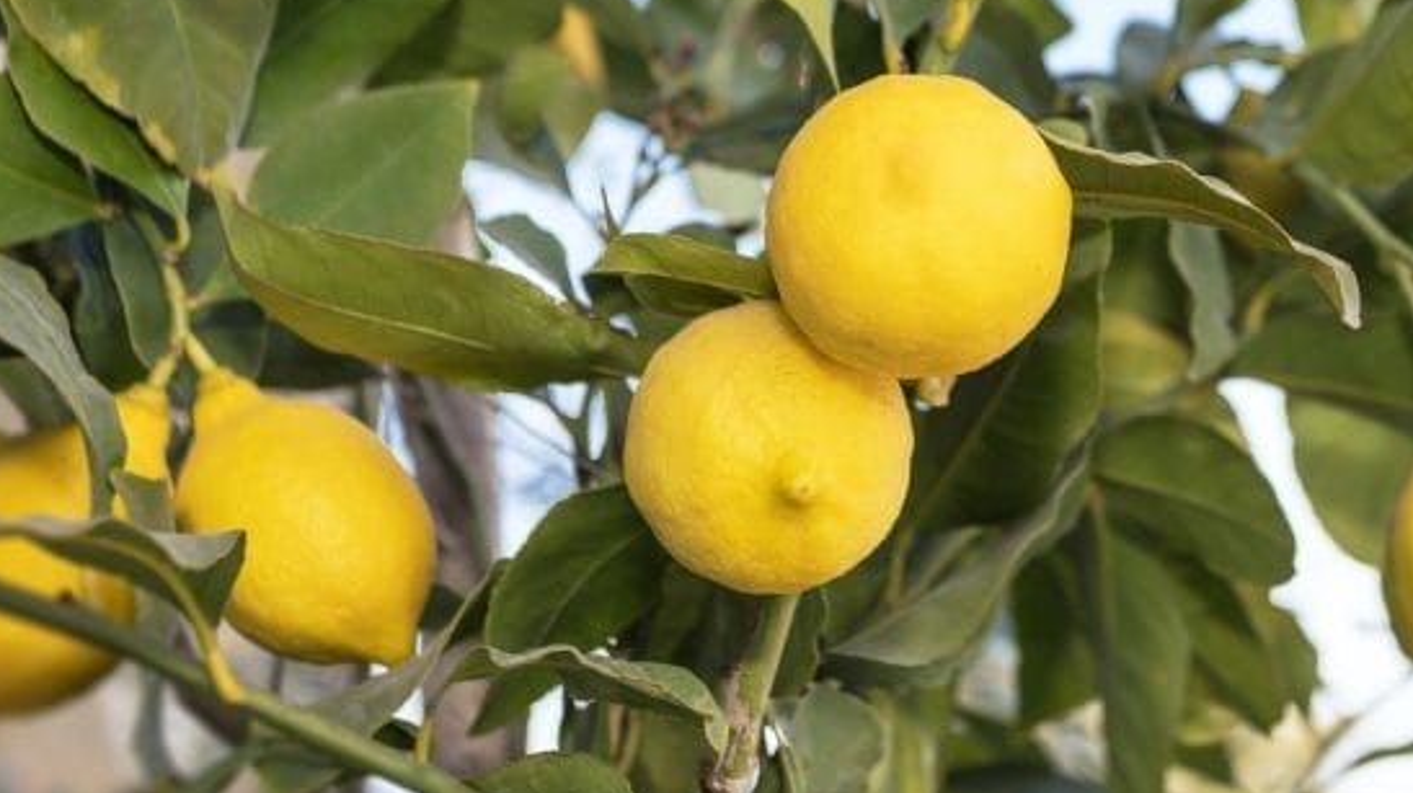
**Question:** Need depth of the cluster of lemons located at column 848, row 329 from the camera. Report lengths in m.
**Answer:** 0.760 meters

**Question:** The lemon stem located at column 737, row 786 — depth? Report lengths in m.
**Answer:** 0.804 meters

**Question:** What's the distance to point column 365, row 288 from the camera position? Report lengths in m.
**Answer:** 0.814 meters

